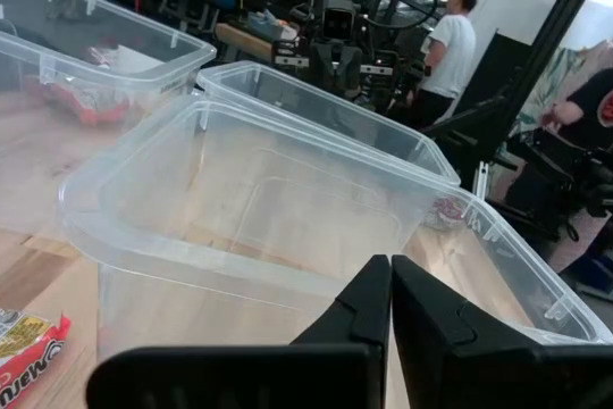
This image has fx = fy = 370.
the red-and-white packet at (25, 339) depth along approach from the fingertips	7.3 centimeters
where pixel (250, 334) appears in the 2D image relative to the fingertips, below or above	Below
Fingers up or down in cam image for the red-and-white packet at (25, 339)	Down
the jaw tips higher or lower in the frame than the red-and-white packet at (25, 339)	Higher
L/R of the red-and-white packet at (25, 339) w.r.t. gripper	Left
